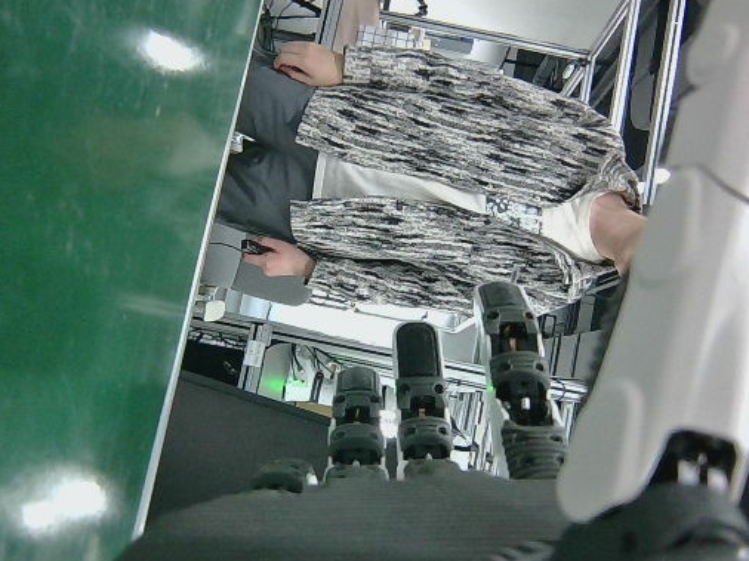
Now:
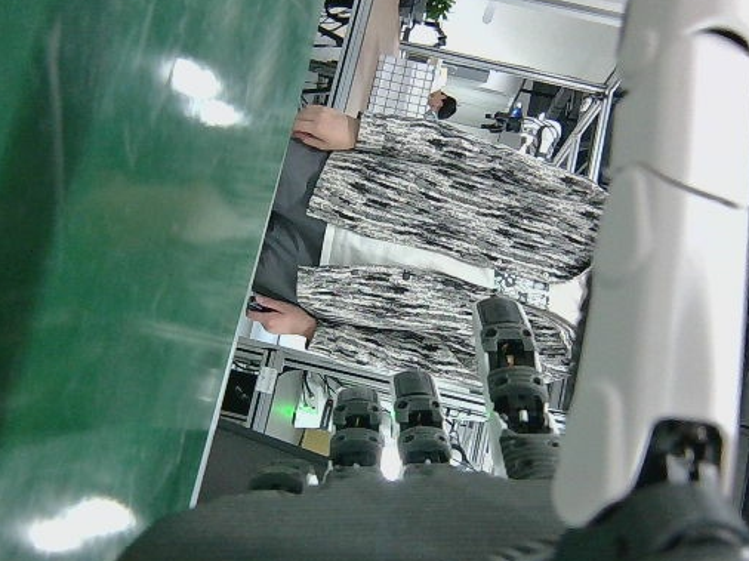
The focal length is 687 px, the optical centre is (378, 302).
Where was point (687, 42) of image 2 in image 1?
moved
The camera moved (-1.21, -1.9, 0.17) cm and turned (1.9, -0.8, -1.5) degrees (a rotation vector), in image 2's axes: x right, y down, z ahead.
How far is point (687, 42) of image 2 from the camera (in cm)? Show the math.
Match in image 1: it moved, so can't triangulate
Depth by eye ~ 8.2 cm
